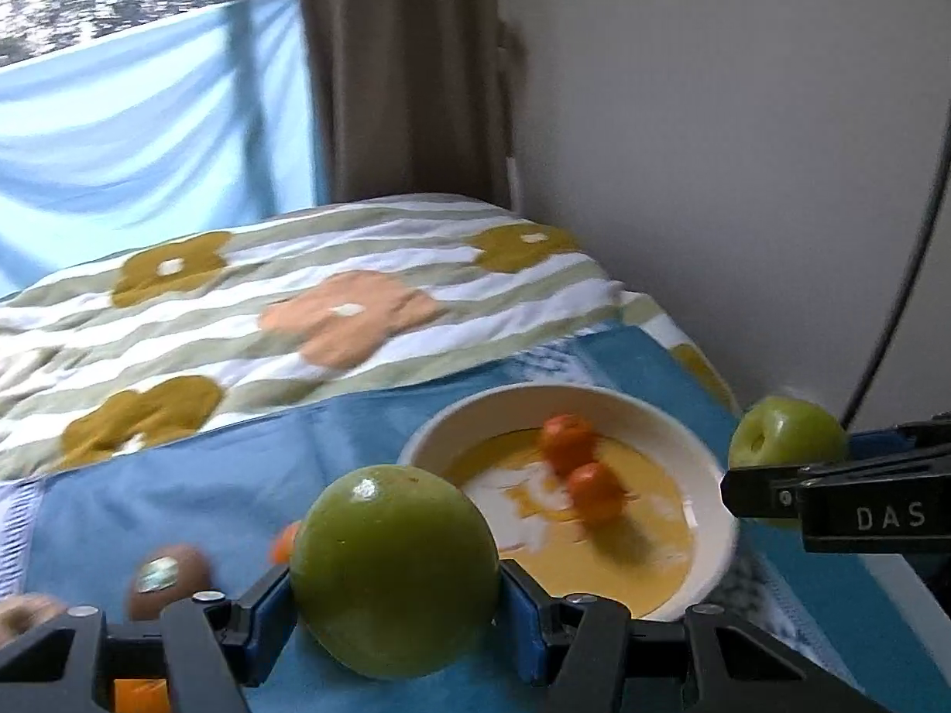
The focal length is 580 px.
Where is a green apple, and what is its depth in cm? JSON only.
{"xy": [396, 586], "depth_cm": 12.2}
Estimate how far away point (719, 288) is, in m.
0.939
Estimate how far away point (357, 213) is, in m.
1.265
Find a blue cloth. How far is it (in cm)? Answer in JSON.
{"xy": [167, 128], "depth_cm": 134.0}
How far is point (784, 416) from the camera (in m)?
0.181
